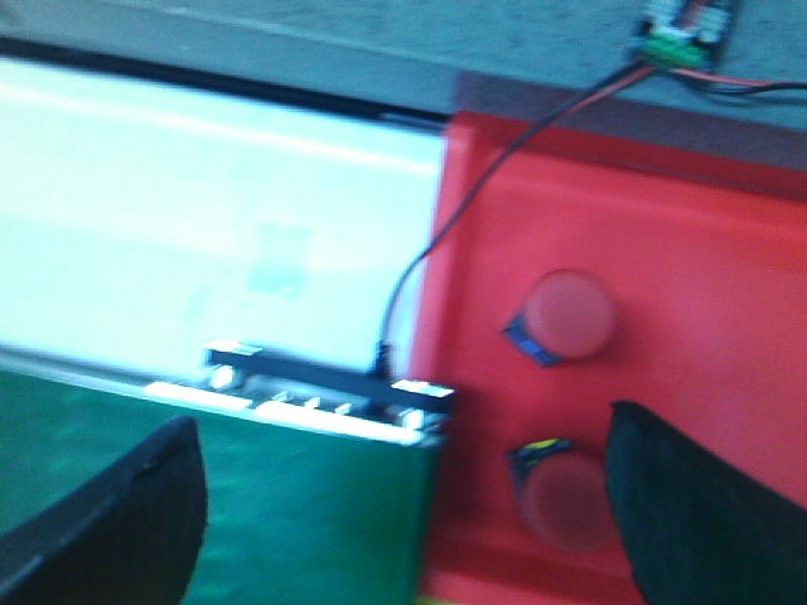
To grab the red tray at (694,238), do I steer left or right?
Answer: Should be right.
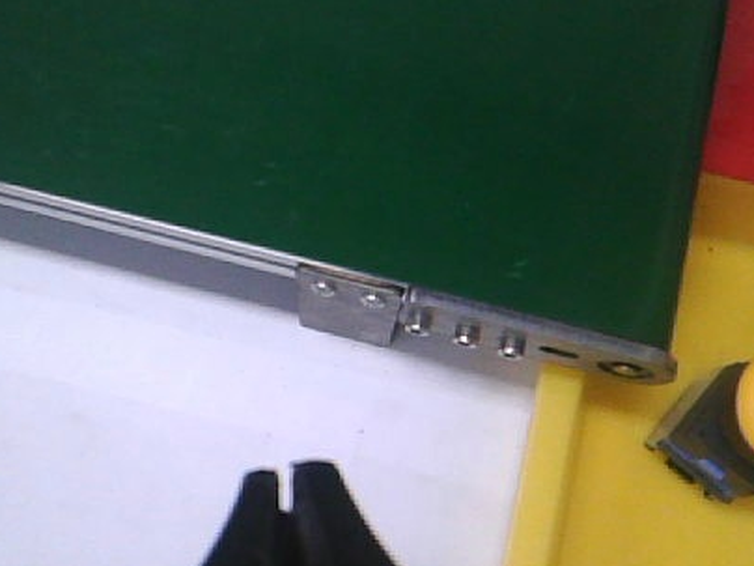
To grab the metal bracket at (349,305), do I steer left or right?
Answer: Should be right.
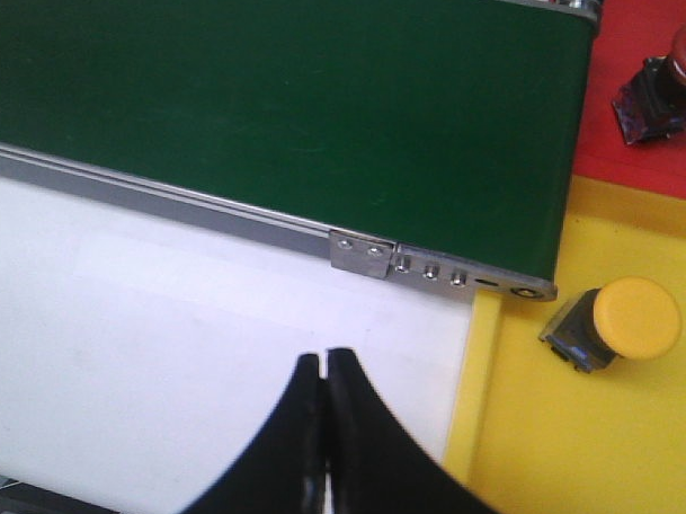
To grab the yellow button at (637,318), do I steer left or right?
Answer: Should be right.
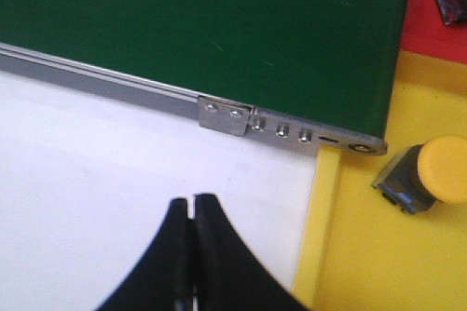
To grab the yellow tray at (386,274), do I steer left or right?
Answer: Should be right.
